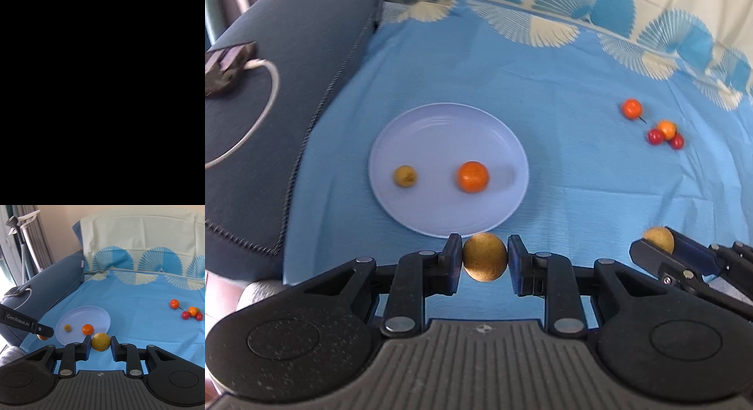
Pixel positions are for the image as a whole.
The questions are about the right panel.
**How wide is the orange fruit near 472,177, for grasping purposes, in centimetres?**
3.9 centimetres

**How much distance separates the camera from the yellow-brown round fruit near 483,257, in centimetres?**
12.9 centimetres

